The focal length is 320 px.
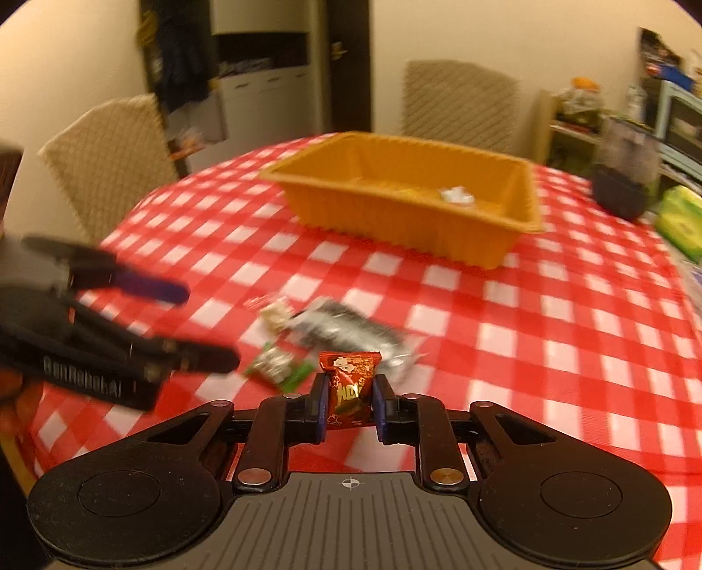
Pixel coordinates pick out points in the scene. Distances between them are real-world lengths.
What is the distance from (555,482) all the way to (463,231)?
0.776ft

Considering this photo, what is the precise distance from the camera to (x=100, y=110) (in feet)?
2.023

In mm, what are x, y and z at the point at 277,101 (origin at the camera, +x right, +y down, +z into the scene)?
(-623, -1727, 2370)

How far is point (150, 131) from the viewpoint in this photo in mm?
805

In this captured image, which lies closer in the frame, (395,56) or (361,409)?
(361,409)

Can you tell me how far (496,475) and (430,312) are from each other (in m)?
0.196

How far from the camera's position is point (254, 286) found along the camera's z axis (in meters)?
0.277

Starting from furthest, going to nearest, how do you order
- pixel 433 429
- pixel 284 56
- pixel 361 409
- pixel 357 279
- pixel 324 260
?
1. pixel 284 56
2. pixel 324 260
3. pixel 357 279
4. pixel 361 409
5. pixel 433 429

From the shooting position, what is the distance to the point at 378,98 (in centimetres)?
128.9

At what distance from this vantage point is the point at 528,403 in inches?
7.16

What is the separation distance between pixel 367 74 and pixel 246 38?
3.892 feet

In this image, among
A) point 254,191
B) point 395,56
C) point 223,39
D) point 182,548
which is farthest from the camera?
point 223,39

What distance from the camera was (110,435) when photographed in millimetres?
165

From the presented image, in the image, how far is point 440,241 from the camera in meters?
0.280

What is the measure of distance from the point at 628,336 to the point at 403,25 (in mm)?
1447

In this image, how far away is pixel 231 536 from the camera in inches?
1.58

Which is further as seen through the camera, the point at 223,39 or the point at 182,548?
the point at 223,39

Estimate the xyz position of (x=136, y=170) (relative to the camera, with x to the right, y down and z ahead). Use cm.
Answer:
(-66.9, -41.7, 80.6)

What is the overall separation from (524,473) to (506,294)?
0.231 meters

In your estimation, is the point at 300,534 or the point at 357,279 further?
the point at 357,279

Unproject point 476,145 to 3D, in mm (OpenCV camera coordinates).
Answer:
(461, -576, 1037)

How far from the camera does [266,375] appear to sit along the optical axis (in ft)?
0.642

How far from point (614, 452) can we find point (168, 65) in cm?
252.5
